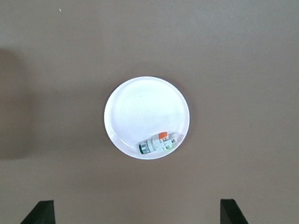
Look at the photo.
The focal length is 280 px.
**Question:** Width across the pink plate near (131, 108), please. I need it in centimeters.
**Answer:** 18.5 cm

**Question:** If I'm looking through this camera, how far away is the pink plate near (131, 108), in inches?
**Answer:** 24.4 in

